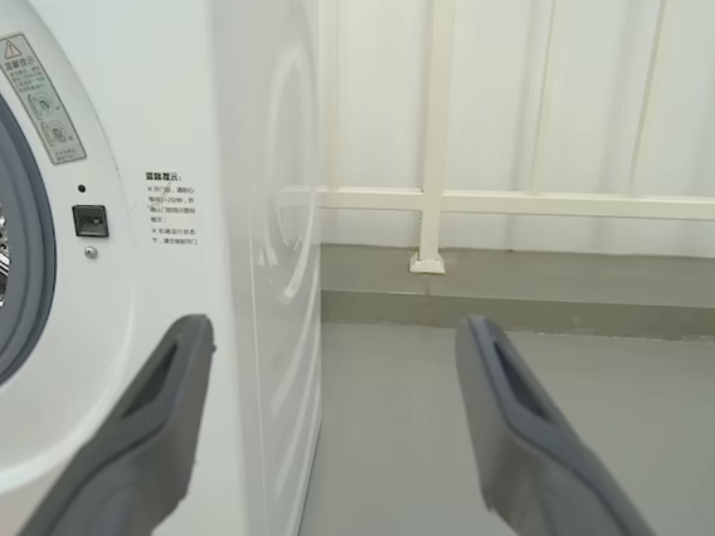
Query: Tell me the distance between the camera and the spot at (x=624, y=266).
Result: 1.280 m
Query: I'd like to know the distance between the spot at (x=314, y=384) and the spot at (x=243, y=303).
Result: 0.390 m
Query: Report the point-to-point distance between the spot at (x=624, y=266) and the spot at (x=648, y=469).
Result: 0.549 m
